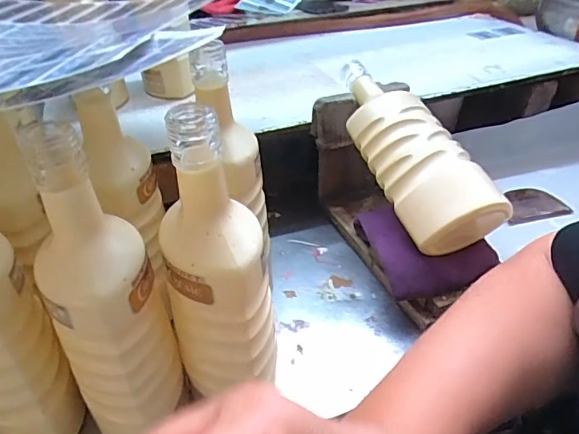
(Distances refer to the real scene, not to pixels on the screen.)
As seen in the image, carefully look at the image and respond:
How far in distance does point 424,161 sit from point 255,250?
0.223 meters

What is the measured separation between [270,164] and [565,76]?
1.452 ft

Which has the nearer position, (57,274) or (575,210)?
(57,274)

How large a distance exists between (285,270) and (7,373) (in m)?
0.289

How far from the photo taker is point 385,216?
50.9cm

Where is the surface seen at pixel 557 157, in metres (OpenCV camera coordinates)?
(0.407, -0.090, 0.725)

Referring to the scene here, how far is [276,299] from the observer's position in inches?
19.45

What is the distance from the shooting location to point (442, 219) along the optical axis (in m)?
0.418

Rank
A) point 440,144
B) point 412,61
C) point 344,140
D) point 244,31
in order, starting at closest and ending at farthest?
point 440,144, point 344,140, point 412,61, point 244,31

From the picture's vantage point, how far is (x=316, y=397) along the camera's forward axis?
408 mm

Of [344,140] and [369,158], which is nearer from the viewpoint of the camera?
[369,158]

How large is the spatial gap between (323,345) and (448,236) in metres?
0.155

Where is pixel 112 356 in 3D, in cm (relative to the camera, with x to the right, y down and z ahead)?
(-10.9, 8.6, 29.5)

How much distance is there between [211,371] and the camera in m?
0.342

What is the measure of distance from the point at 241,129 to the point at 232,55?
38.9 centimetres

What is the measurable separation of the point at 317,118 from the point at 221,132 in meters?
0.185

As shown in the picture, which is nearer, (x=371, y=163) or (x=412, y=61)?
(x=371, y=163)

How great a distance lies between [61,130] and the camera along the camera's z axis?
0.857 ft

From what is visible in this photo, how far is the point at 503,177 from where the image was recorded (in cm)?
67.7

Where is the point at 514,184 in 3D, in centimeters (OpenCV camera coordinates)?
(30.9, -4.4, 65.5)

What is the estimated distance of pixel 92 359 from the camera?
30.0 centimetres

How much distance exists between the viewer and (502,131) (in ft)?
2.299

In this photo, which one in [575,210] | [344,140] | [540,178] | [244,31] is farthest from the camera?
[244,31]
